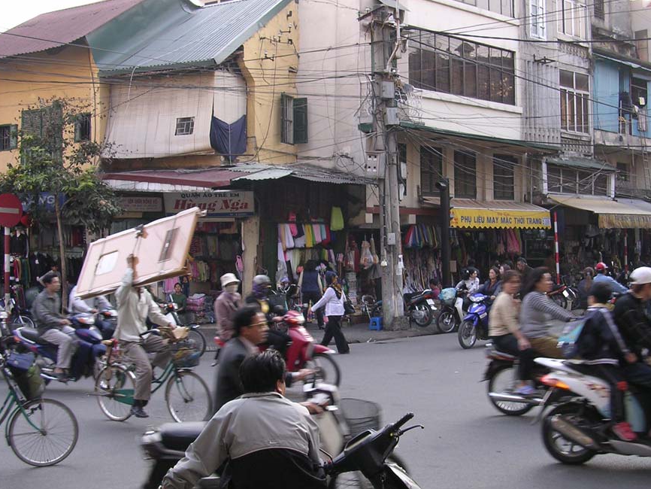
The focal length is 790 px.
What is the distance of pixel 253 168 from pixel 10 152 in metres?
8.40

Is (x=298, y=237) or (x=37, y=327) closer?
(x=37, y=327)

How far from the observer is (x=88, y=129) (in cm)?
2147

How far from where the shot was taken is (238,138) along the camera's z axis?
2051 cm

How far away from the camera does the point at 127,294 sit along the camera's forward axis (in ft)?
30.4

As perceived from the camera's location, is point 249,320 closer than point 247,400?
No

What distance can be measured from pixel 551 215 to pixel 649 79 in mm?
10402

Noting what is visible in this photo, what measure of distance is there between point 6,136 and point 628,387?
21456mm

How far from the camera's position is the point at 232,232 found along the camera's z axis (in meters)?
20.5

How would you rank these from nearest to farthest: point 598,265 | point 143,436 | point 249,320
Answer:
point 143,436
point 249,320
point 598,265

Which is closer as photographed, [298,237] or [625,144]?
[298,237]

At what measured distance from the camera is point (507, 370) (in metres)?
9.12

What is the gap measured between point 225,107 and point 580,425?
15.5 meters

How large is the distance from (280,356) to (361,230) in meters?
18.4

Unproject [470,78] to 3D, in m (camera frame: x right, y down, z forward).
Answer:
(4.53, -5.16, 24.28)

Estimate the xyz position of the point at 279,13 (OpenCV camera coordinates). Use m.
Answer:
(-1.28, -6.40, 21.66)

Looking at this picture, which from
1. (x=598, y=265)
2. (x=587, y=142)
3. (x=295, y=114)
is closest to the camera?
(x=598, y=265)

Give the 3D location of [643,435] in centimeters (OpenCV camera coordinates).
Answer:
(251, 151, 620)

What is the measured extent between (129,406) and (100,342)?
1.79 m

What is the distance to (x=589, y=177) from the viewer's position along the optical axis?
28773 millimetres

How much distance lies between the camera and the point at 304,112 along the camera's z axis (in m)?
22.0

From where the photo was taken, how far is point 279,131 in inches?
854

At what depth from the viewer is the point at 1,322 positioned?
1284cm
